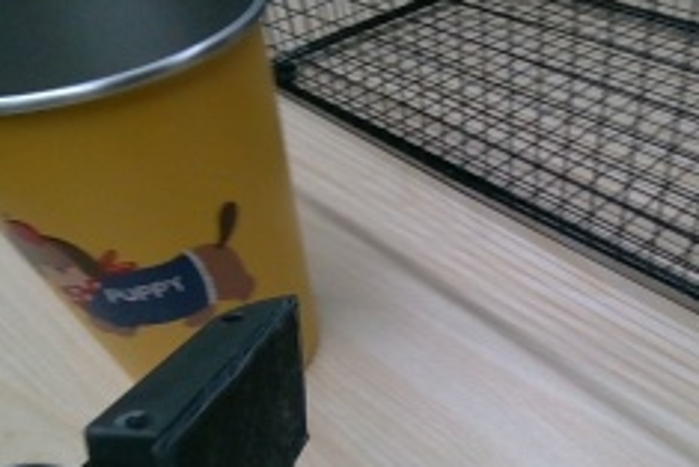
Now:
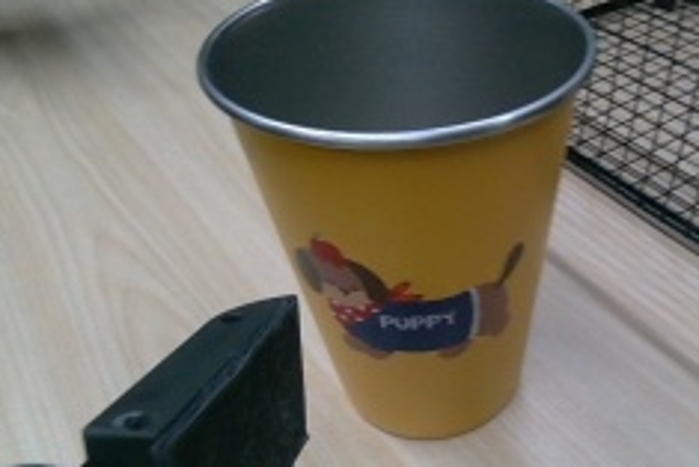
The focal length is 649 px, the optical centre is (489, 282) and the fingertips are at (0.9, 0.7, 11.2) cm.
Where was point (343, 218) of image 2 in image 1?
[26, 192]
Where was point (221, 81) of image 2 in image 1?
out of view
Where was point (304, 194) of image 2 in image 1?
out of view
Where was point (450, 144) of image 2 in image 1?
[117, 93]
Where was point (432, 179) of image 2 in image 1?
[112, 137]
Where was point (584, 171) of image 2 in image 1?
[398, 149]
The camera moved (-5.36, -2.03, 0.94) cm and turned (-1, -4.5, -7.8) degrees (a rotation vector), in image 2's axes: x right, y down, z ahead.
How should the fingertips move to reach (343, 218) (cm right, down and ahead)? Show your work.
Match in image 1: (26, 192)
Lens distortion: small
With the camera's turn undone = (26, 192) rotated by (1, 4.5, 7.8) degrees = (114, 129)
Parallax in x = 114 - 343 = -229 px
Pixels from centre = 114 - 489 = -375 px
Depth = (focal length · move right - pixels from centre · move ahead) / parallax = (649 · (-5.36) - (-375) · 0.94) / (-229) = (-3478.64 - (-352.5)) / (-229) = -3126.14 / (-229) = 13.7 cm
Right of the camera = (x - centre x) · depth / focal length = (343 - 489) · 13.7 / 649 = -3.1 cm
Down from the camera = (y - centre y) · depth / focal length = (218 - 282) · 13.7 / 649 = -1.4 cm
From the fingertips = (right, down, depth) - fingertips = (-3.1, -1.4, 13.7) - (0.9, 0.7, 11.2) = (-4.0, -2.1, 2.5) cm
Would the fingertips close on that exact spot? no
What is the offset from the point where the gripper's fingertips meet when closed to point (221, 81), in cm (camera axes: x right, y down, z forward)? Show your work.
Match in image 1: out of view, so can't triangulate
Estimated depth ≈ 13.7 cm
Right of the camera = (x - centre x) · depth / focal length = (221 - 489) · 13.7 / 649 = -5.7 cm
Down from the camera = (y - centre y) · depth / focal length = (81 - 282) · 13.7 / 649 = -4.2 cm
From the fingertips = (right, down, depth) - fingertips = (-5.7, -4.2, 13.7) - (0.9, 0.7, 11.2) = (-6.6, -4.9, 2.5) cm
Would the fingertips close on that exact spot? no
